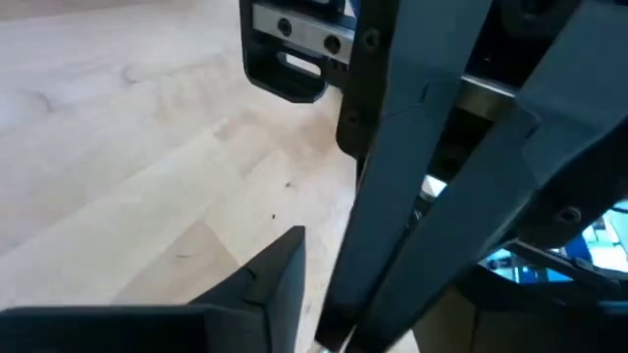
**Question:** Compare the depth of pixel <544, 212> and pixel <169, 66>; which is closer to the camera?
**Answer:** pixel <544, 212>

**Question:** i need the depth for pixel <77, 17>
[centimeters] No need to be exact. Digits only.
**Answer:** 18

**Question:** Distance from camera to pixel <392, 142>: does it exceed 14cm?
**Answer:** No.

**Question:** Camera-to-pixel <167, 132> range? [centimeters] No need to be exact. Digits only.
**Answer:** 21

